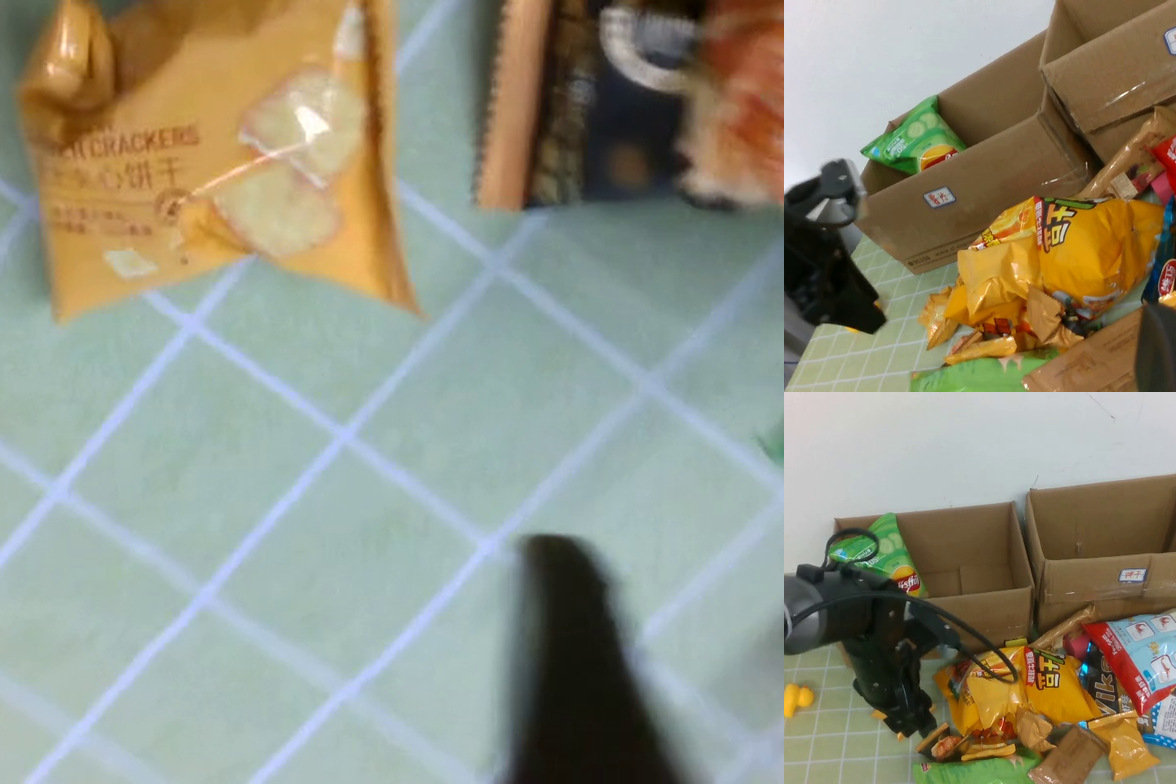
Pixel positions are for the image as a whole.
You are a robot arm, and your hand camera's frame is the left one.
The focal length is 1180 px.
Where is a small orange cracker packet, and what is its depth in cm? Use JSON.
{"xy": [214, 138], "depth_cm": 21.4}
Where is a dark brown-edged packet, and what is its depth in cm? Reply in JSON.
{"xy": [604, 79], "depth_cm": 21.7}
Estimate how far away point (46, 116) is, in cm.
21.9
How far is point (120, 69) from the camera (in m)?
0.22
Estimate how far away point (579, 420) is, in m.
0.25
